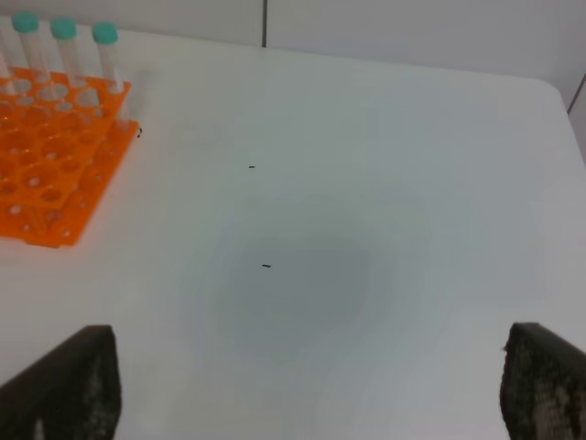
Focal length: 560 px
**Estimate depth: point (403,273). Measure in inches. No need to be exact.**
19 in

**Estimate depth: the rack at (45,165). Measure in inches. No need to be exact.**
18 in

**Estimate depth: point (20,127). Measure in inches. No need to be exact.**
19 in

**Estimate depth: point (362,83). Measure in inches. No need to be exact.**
27 in

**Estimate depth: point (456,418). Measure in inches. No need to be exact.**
16 in

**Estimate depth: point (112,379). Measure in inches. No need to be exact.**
5 in

